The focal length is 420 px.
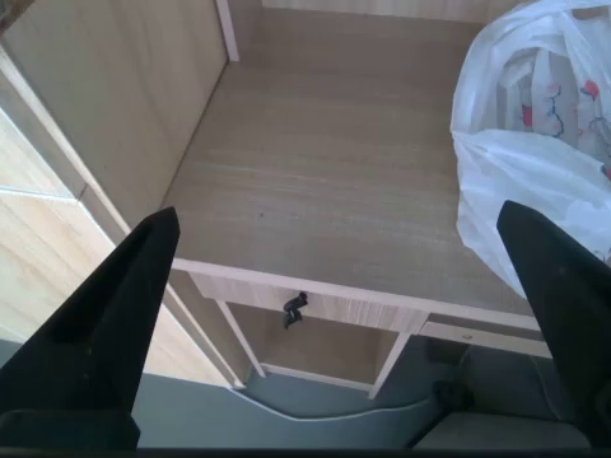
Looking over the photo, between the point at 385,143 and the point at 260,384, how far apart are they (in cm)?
77.4

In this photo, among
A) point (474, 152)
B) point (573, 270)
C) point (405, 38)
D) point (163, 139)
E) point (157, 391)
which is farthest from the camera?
point (157, 391)

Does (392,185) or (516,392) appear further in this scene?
(516,392)

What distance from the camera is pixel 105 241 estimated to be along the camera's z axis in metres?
0.409

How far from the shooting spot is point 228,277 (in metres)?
0.454

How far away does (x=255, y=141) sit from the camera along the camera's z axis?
20.95 inches

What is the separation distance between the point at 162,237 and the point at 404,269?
34.6cm

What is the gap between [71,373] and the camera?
0.247ft

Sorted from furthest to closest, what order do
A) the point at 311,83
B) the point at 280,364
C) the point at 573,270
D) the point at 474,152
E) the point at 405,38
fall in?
the point at 280,364
the point at 405,38
the point at 311,83
the point at 474,152
the point at 573,270

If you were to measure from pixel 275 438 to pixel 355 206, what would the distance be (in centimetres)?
77.2

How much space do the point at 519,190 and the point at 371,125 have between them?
21.6 centimetres

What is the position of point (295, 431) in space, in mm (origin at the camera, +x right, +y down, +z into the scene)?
(-21, 498, 1011)

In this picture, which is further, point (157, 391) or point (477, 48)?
point (157, 391)

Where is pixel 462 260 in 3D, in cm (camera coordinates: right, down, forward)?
(16.4, 3.3, 43.7)

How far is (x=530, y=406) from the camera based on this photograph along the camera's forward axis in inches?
39.99

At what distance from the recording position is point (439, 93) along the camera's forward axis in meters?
0.577

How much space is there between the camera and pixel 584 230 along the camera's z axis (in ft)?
1.191

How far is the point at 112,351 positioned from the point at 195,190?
0.419m

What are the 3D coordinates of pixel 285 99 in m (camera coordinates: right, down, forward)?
(-0.026, -0.175, 0.573)

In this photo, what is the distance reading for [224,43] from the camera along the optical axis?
59.7 centimetres

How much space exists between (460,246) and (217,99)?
0.370 metres

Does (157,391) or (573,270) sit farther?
(157,391)

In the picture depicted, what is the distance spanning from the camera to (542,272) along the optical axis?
107 millimetres
